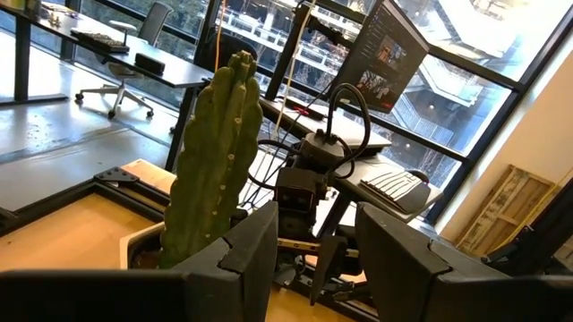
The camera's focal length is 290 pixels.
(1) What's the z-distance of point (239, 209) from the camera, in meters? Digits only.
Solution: 0.358
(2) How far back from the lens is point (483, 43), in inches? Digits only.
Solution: 107.6
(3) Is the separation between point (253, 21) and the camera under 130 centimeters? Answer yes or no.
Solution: No
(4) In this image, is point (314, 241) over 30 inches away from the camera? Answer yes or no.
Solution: No
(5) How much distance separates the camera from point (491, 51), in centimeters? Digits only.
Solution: 273.8
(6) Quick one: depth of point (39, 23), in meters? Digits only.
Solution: 1.709
